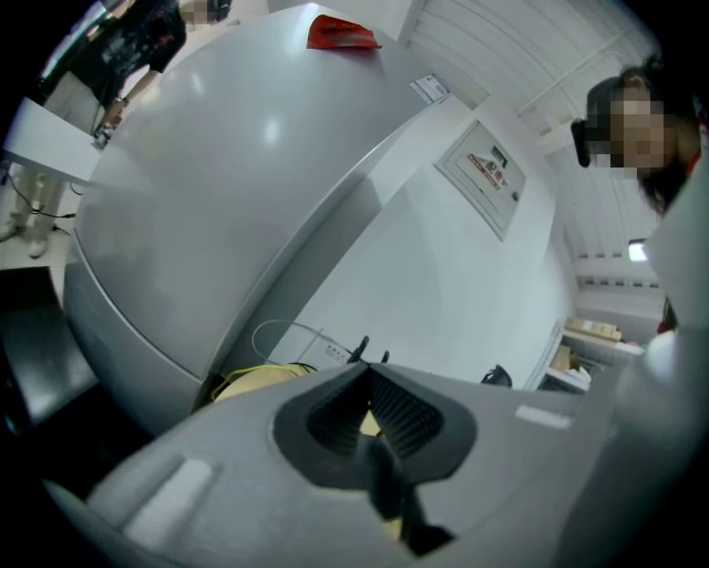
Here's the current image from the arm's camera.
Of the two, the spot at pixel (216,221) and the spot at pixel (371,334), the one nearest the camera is the spot at pixel (216,221).
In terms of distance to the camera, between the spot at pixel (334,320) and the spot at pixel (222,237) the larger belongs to the spot at pixel (334,320).
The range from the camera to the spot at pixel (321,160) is 202 millimeters.
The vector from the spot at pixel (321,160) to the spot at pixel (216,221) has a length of 166 millimeters.
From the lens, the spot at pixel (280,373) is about 336 millimeters away.
